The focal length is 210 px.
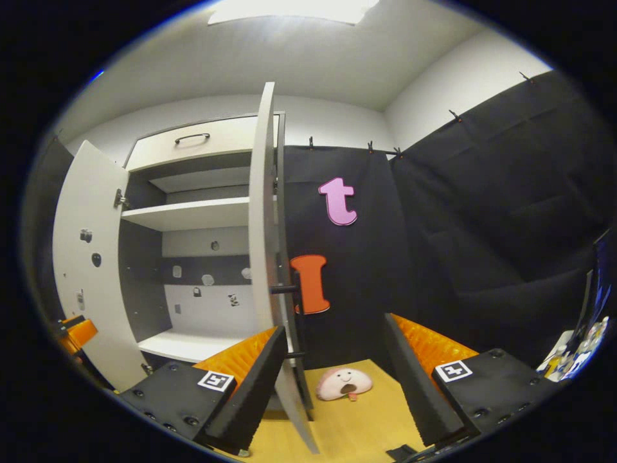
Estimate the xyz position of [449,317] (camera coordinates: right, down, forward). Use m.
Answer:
(0.677, 0.475, 0.744)

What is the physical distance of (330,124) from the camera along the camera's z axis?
1.666m

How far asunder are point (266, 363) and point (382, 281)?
3.248ft

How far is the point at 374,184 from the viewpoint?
3.648 ft

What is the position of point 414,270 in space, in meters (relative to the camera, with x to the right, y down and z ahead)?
(0.578, 0.241, 0.996)

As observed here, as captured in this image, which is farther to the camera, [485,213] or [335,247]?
[335,247]

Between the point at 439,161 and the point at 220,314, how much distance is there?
1288 millimetres

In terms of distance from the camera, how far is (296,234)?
1008mm

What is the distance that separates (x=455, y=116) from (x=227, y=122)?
1045 mm

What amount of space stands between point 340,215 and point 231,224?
561mm

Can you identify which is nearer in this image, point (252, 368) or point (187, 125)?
point (252, 368)

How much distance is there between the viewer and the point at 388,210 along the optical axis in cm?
106.5

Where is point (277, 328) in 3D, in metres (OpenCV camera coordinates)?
(-0.024, 0.082, 0.138)

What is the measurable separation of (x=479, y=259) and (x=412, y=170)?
701 millimetres

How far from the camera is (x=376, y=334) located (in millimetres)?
913

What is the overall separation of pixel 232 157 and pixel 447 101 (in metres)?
1.672

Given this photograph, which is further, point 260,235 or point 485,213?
point 485,213

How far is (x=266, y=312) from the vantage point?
190mm

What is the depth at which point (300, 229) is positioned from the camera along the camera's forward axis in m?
1.014

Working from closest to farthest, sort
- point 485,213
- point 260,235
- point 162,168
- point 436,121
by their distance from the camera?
point 260,235 → point 162,168 → point 485,213 → point 436,121

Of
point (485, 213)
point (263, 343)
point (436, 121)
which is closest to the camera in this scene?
point (263, 343)

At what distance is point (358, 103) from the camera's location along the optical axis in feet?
6.054

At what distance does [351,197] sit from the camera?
1.078m
